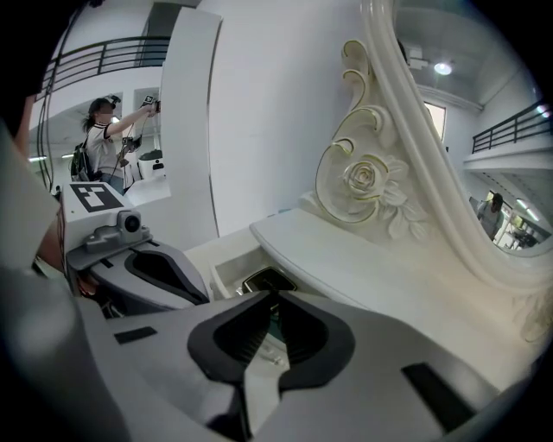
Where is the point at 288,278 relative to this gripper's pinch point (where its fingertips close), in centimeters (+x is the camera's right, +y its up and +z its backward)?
(2.4, -3.4, -9.8)

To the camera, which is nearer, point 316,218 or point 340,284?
point 340,284

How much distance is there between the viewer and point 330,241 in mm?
192

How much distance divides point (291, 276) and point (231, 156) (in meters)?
0.51

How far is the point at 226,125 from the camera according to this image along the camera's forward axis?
44.5cm

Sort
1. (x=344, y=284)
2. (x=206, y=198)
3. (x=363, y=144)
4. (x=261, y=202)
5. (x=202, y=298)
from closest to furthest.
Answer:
(x=202, y=298)
(x=344, y=284)
(x=363, y=144)
(x=261, y=202)
(x=206, y=198)

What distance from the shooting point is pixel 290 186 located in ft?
1.05

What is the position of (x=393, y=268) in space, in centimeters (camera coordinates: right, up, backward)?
(16.7, -6.2, -14.7)

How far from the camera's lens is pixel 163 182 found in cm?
83.4

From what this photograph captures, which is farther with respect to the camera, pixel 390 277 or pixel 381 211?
pixel 381 211

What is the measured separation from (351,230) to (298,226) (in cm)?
9.3

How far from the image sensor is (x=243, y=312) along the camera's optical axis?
0.231 ft

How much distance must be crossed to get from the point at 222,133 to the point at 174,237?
672 millimetres

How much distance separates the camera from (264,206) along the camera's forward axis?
1.382ft

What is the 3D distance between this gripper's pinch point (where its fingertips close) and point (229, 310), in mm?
42

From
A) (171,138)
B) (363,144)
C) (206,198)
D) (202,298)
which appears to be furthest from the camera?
(206,198)

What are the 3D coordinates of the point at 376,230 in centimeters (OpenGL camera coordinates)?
(15.7, -0.8, -17.9)

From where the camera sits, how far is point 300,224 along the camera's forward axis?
22.7 cm

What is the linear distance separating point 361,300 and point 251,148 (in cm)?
46.0

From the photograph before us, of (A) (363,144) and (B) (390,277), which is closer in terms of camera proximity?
(B) (390,277)

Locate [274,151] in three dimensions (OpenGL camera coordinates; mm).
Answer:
(-8, 198, -323)

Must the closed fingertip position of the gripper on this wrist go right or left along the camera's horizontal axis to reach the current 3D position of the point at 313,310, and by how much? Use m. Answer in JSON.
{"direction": "right", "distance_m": 0.028}

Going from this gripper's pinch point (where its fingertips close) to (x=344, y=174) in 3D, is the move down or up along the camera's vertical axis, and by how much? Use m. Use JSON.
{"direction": "up", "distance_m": 0.129}

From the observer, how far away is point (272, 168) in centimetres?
34.6

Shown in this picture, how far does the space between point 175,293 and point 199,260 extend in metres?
0.20

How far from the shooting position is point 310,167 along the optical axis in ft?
0.87

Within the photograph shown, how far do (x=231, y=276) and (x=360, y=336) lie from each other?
183mm
